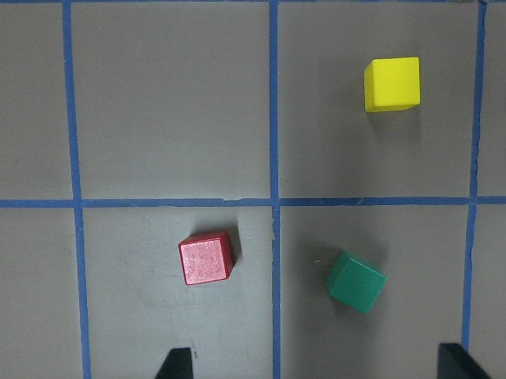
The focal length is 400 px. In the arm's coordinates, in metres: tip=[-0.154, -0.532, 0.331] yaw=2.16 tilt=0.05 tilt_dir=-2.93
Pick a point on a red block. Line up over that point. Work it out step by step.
Red block: at (205, 252)
Spot straight below the gripper: (287, 240)
Error right in the image ≈ -0.092 m
Error up in the image ≈ -0.007 m
Image right, in the arm's axes = (cos(yaw), sin(yaw)) = (cos(2.16), sin(2.16)) = (-0.556, 0.831)
Image up, in the arm's axes = (-sin(yaw), cos(yaw)) = (-0.831, -0.556)
Move = error right · image right + error up · image up = -0.092 · (-0.556, 0.831) + (-0.007) · (-0.831, -0.556) = (0.057, -0.073) m
New position = tip + move = (-0.154, -0.532) + (0.057, -0.073) = (-0.097, -0.605) m
Length of the move = √(0.057² + (-0.073)²) = 0.093 m
Lined up to begin with (within 0.02 m)? 0.093 ≥ 0.02, so no
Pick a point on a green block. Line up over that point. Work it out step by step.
Green block: at (356, 282)
Spot straight below the gripper: (287, 240)
Error right in the image ≈ 0.076 m
Error up in the image ≈ -0.043 m
Image right, in the arm's axes = (cos(yaw), sin(yaw)) = (cos(2.16), sin(2.16)) = (-0.556, 0.831)
Image up, in the arm's axes = (-sin(yaw), cos(yaw)) = (-0.831, -0.556)
Move = error right · image right + error up · image up = 0.076 · (-0.556, 0.831) + (-0.043) · (-0.831, -0.556) = (-0.007, 0.087) m
New position = tip + move = (-0.154, -0.532) + (-0.007, 0.087) = (-0.161, -0.445) m
Length of the move = √((-0.007)² + 0.087²) = 0.087 m
Lined up to begin with (within 0.02 m)? 0.087 ≥ 0.02, so no
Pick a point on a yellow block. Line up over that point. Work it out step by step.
Yellow block: at (393, 77)
Spot straight below the gripper: (287, 240)
Error right in the image ≈ 0.114 m
Error up in the image ≈ 0.178 m
Image right, in the arm's axes = (cos(yaw), sin(yaw)) = (cos(2.16), sin(2.16)) = (-0.556, 0.831)
Image up, in the arm's axes = (-sin(yaw), cos(yaw)) = (-0.831, -0.556)
Move = error right · image right + error up · image up = 0.114 · (-0.556, 0.831) + 0.178 · (-0.831, -0.556) = (-0.211, -0.004) m
New position = tip + move = (-0.154, -0.532) + (-0.211, -0.004) = (-0.365, -0.536) m
Length of the move = √((-0.211)² + (-0.004)²) = 0.211 m
Lined up to begin with (within 0.02 m)? 0.211 ≥ 0.02, so no
